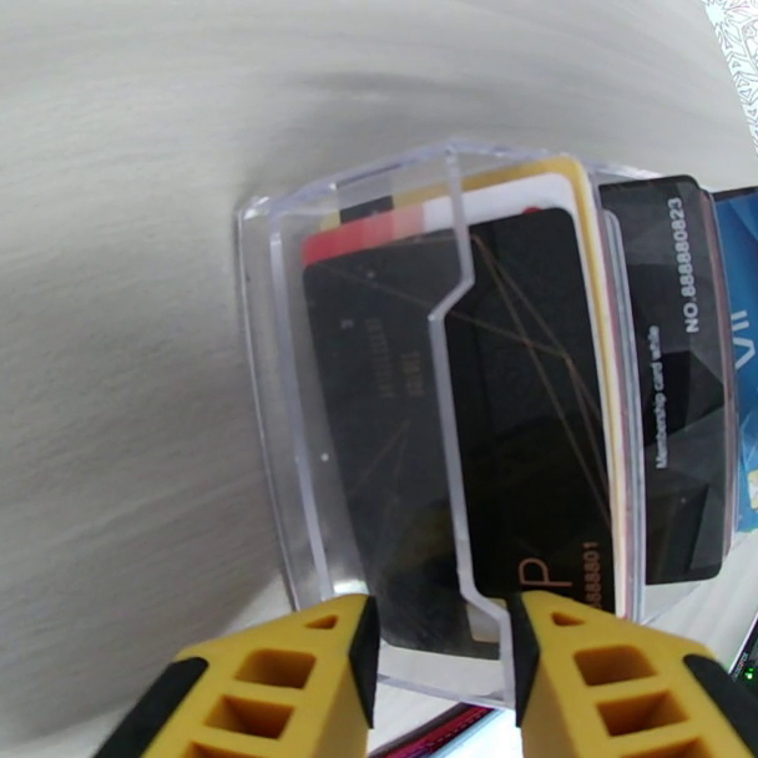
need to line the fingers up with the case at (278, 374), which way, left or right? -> Looks like left.
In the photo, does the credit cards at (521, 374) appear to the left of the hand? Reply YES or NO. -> NO.
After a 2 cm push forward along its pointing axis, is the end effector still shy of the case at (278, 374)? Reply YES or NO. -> YES.
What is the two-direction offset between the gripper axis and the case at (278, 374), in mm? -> In the end effector's frame, pointing the fingers straight at the case at (278, 374) calls for a shift of 32 mm left and 37 mm up.
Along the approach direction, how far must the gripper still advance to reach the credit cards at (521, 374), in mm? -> 11 mm forward.
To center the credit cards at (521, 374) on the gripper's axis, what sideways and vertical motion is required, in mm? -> It's 12 mm right and 48 mm up in the gripper's frame.
